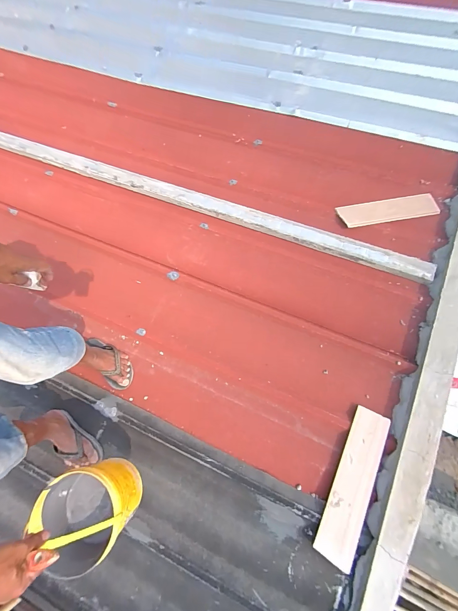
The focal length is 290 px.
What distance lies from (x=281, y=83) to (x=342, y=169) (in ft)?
2.17

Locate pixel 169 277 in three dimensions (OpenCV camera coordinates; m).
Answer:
(-0.239, -0.112, 1.162)

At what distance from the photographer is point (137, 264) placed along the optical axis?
120.8 cm

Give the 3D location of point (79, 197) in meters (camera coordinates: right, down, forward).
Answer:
(-0.699, -0.508, 1.344)

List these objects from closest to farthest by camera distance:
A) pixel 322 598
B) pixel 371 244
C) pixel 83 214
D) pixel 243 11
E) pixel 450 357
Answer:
pixel 322 598, pixel 450 357, pixel 371 244, pixel 83 214, pixel 243 11

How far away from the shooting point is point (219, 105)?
1522 millimetres

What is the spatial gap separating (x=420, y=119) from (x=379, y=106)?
21.6 cm

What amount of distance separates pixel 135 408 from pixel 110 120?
1458 mm

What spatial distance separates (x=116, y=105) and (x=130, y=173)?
20.41 inches

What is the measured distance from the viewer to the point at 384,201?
1205mm

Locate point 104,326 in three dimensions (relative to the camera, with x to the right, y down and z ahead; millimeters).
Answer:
(-482, 80, 1130)

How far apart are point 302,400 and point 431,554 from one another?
1.12 meters

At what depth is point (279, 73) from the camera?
1.52m

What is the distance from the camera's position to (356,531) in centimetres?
81.2

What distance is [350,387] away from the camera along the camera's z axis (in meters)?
0.97

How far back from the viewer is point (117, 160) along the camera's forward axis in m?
1.42

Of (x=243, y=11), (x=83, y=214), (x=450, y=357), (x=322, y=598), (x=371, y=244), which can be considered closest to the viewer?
(x=322, y=598)

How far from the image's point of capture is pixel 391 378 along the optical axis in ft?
3.21

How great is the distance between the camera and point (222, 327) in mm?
1097

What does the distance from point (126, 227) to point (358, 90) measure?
4.616ft

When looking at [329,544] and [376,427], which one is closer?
[329,544]

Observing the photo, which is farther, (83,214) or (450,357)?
(83,214)

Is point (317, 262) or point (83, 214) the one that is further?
point (83, 214)
